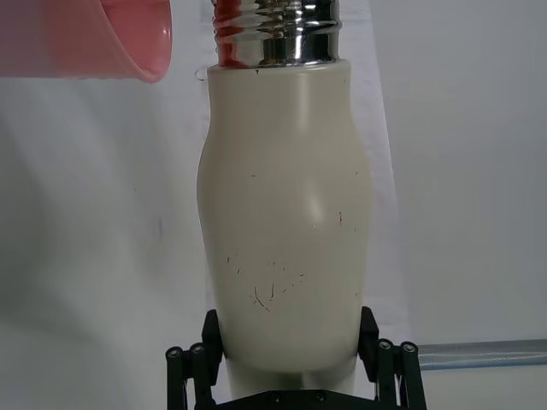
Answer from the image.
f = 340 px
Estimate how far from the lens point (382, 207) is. About 54.8 centimetres
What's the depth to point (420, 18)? About 63.3 centimetres
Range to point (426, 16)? About 63.4 centimetres
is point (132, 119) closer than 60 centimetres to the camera Yep
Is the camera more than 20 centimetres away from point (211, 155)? Nope
